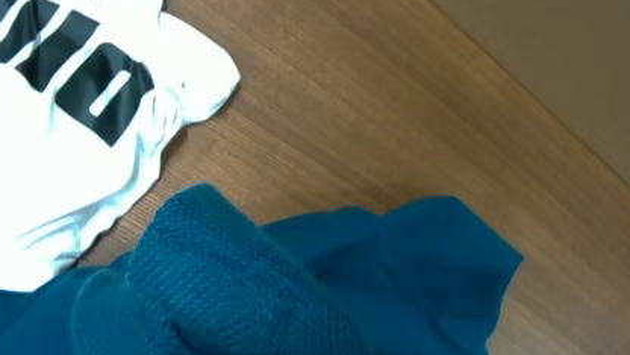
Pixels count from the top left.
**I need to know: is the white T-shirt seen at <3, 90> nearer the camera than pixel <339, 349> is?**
no

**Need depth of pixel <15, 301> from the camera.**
29.3 centimetres or so.

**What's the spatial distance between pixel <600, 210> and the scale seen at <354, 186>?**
I can't find the scale in this picture.

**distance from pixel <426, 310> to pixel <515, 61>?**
Straight line: 30.0 centimetres.

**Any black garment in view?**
no

